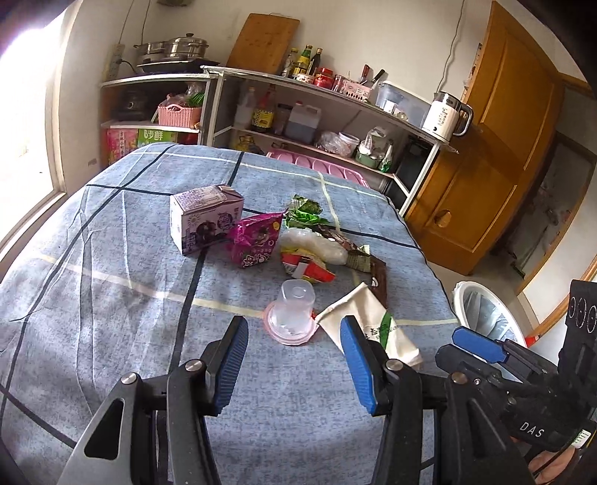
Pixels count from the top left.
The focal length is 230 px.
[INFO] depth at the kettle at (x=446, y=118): 688 mm.
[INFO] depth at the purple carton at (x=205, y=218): 207 mm.
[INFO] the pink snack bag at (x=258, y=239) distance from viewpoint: 199 mm.
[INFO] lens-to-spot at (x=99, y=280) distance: 155 mm.
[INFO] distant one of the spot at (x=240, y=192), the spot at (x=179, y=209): The spot at (x=240, y=192).
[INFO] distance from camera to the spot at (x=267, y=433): 119 mm.
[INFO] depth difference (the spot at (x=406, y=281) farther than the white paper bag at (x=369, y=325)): 119 mm.
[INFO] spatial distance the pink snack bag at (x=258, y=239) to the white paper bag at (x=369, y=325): 118 mm.
